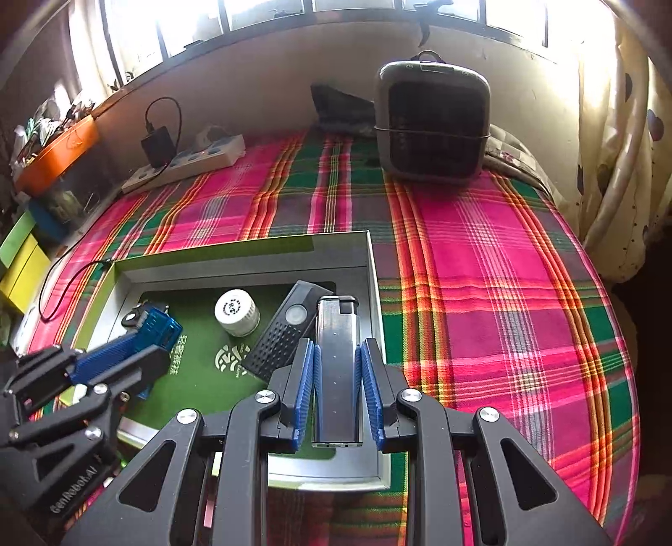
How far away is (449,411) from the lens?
2.85 inches

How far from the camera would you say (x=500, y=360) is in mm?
135

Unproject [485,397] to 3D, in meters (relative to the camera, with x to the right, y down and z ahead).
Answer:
(0.090, 0.068, 0.123)

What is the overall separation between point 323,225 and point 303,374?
156mm

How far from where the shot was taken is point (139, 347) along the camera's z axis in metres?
0.119

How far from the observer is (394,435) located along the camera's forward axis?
0.065 metres

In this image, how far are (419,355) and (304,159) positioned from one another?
281mm

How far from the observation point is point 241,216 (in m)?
0.249

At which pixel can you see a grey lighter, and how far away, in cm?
(337, 378), 10.9 cm

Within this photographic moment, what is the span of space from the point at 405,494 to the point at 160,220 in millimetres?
367

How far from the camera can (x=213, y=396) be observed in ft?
0.456

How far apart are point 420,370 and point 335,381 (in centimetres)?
6.0

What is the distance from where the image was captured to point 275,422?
0.071m

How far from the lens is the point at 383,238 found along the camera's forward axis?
20.9 centimetres

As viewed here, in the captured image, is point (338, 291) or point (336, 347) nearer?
point (336, 347)

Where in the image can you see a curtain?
[621,125]

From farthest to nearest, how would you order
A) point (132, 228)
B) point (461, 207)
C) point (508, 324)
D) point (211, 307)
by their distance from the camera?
point (132, 228) → point (461, 207) → point (211, 307) → point (508, 324)

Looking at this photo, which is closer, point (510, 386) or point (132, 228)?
point (510, 386)

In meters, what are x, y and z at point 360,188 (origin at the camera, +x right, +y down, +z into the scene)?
(0.028, -0.098, 0.258)
